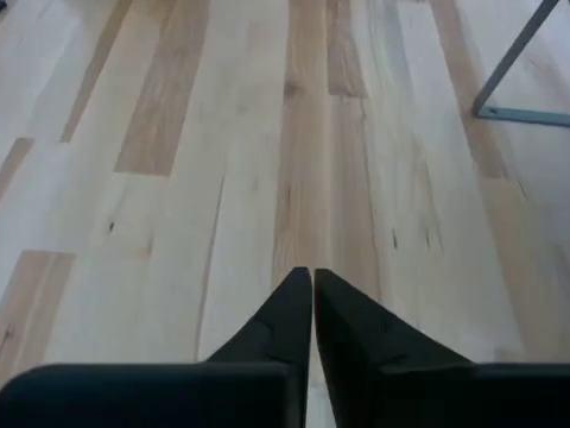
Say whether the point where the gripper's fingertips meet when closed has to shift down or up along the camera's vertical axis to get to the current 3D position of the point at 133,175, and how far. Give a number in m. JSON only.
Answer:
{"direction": "up", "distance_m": 0.051}

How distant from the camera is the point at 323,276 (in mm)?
99

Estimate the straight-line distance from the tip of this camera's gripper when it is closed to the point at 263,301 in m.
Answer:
0.16

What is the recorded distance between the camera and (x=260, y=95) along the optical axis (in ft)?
1.21

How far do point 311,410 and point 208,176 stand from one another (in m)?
0.19

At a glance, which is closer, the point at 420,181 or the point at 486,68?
the point at 420,181

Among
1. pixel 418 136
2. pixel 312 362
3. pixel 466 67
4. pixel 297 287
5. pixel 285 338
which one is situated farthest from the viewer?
pixel 466 67

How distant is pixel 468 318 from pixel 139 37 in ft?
1.31

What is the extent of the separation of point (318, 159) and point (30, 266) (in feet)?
0.77

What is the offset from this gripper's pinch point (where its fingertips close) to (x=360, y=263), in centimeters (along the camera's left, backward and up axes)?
(-4.8, -17.9, -1.7)

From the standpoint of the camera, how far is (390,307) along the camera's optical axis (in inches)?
10.72

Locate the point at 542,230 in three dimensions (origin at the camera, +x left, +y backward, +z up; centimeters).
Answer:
(-21.1, -32.0, -1.3)

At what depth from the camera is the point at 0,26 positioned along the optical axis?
15.20 inches

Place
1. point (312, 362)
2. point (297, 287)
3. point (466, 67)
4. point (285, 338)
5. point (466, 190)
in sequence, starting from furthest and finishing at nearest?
point (466, 67)
point (466, 190)
point (312, 362)
point (297, 287)
point (285, 338)

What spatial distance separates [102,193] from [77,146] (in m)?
0.05

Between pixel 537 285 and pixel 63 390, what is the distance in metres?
0.34

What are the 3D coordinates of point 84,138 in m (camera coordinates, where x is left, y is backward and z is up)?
(0.169, -0.322, 0.064)

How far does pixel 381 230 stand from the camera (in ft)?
1.00

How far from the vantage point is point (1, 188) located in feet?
0.95

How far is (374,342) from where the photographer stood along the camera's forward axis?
0.07 m

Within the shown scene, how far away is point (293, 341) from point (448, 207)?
0.29m

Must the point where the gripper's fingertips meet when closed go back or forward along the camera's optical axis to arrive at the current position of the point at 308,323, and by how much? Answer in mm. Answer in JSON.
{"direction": "back", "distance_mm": 36}

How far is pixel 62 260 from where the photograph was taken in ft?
0.87

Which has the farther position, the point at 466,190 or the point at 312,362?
the point at 466,190

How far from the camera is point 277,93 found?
37.3cm

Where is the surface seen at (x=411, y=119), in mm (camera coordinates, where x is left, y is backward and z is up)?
(-121, -372, 90)
